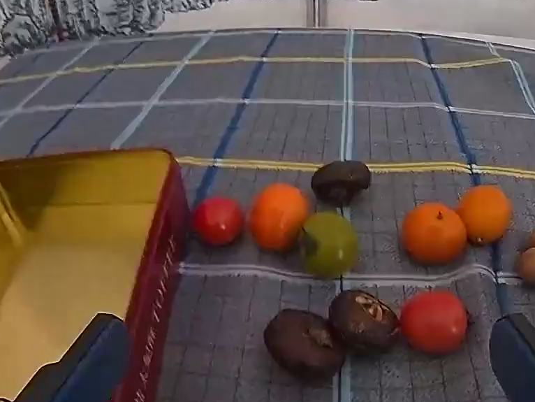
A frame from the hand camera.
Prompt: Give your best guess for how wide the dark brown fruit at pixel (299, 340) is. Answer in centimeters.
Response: 4.1 centimeters

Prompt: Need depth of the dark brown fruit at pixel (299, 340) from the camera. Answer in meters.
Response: 0.194 meters

